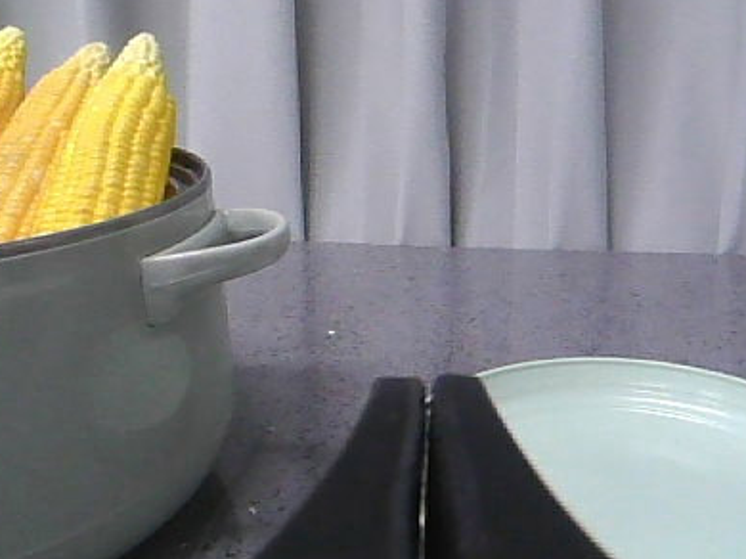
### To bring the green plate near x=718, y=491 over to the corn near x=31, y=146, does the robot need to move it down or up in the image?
up

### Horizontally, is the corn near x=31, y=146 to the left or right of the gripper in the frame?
left

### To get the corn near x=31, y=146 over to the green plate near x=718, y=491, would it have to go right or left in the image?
right

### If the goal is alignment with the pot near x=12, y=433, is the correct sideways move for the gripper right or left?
left

